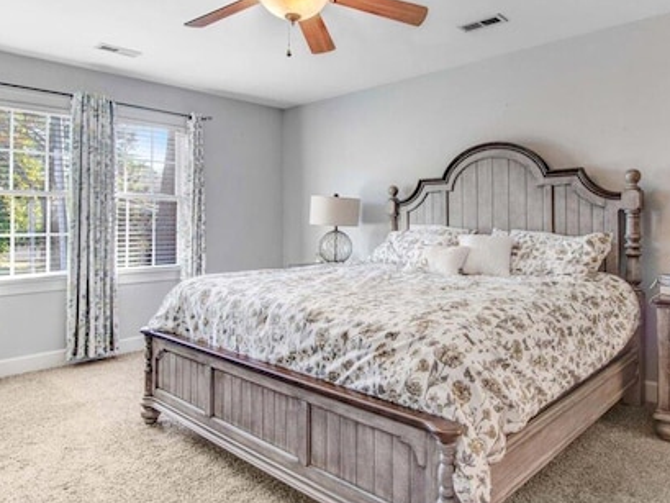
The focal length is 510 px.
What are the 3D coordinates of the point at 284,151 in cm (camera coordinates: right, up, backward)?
(-60, 121, -604)

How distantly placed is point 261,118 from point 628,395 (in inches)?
177

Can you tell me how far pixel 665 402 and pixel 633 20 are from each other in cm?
246

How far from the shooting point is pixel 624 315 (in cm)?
291

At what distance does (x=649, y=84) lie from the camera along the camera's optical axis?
324 cm

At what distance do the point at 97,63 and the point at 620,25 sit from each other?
13.5 feet

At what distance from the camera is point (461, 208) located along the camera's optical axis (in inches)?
166

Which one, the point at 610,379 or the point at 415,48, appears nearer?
the point at 610,379

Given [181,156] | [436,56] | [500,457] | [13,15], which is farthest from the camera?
[181,156]

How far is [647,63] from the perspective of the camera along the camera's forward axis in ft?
10.6

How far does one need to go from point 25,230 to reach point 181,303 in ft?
7.13

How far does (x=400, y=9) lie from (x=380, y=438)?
6.34 feet

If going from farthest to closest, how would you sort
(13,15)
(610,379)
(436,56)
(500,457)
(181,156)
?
(181,156) → (436,56) → (13,15) → (610,379) → (500,457)

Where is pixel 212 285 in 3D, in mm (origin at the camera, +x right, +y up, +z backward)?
(-702, -193, -2979)

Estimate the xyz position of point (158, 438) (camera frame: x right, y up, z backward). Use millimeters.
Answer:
(-993, -1050, -2985)

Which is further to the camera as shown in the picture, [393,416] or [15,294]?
[15,294]

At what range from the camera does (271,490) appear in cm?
239

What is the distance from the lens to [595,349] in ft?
8.35

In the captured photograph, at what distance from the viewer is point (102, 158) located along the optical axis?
453 centimetres

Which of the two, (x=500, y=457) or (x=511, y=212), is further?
(x=511, y=212)

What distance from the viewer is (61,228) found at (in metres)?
4.52

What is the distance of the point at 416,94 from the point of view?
15.3ft

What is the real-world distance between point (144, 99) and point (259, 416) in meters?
3.62
